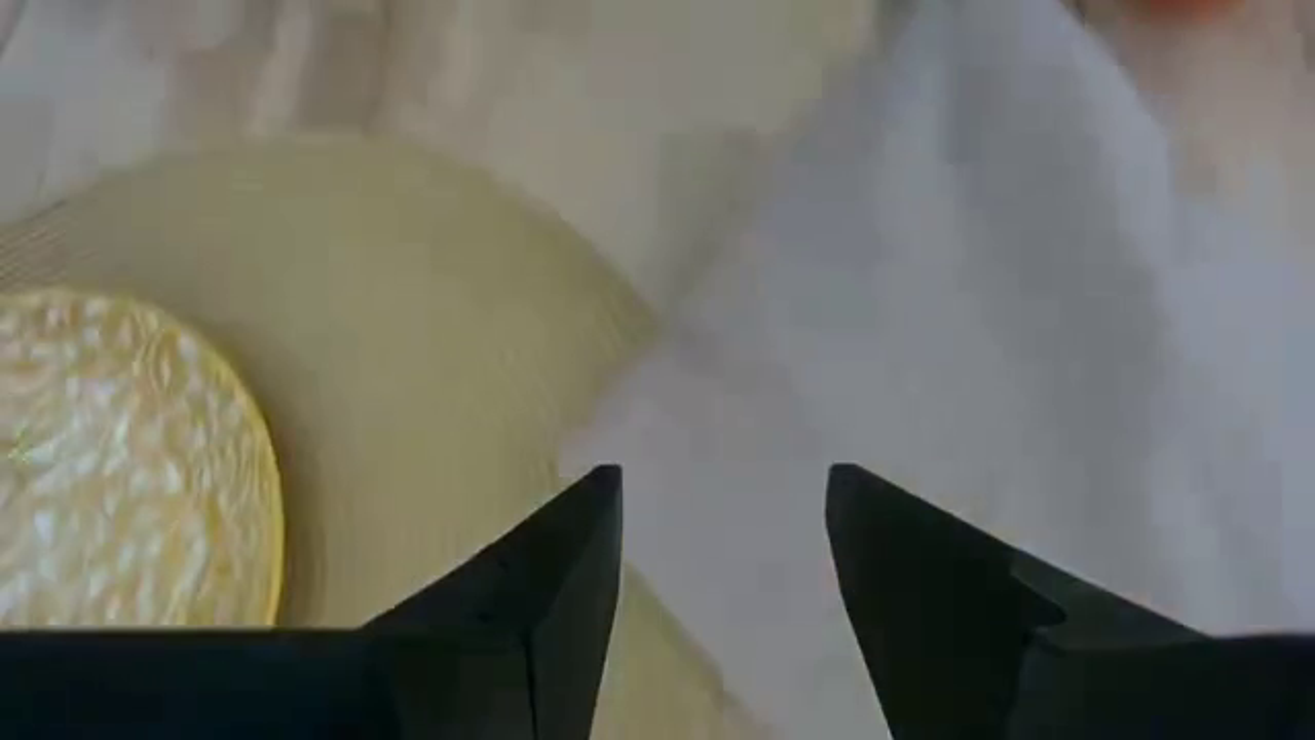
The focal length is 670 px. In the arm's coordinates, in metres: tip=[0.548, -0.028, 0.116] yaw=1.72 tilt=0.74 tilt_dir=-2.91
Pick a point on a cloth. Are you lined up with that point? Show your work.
Cloth: at (1001, 321)
Where the gripper would land if it went straight down: (719, 561)
Offset right in the image ≈ 0.101 m
Offset up in the image ≈ 0.082 m
Image right, in the arm's axes = (cos(yaw), sin(yaw)) = (cos(1.72), sin(1.72)) = (-0.149, 0.989)
Image up, in the arm's axes = (-sin(yaw), cos(yaw)) = (-0.989, -0.149)
Move = offset right × image right + offset up × image up = 0.101 × (-0.149, 0.989) + 0.082 × (-0.989, -0.149) = (-0.096, 0.088) m
Target = tip + move = (0.548, -0.028) + (-0.096, 0.088) = (0.452, 0.060) m
Length of the move = √((-0.096)² + 0.088²) = 0.130 m
Lined up (within 0.02 m)? 0.130 ≥ 0.02, so no
